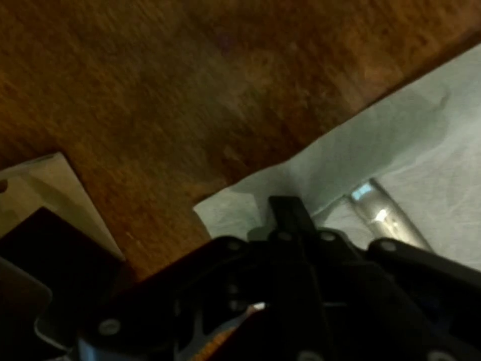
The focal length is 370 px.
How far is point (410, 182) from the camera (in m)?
0.167
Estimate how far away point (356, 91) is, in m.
0.157
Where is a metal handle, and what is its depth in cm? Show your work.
Location: (389, 215)
Opposite edges: (373, 235), (403, 211)
Span in pixels = √((403 - 373)² + (235 - 211)²) = 38 px
Actual span ≈ 1.7 cm
Depth = focal length × actual span / span in pixels = 370 × 1.7 / 38 = 16.6 cm
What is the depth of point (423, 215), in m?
0.170
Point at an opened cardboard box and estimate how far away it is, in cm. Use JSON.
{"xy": [62, 200], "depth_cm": 19.1}
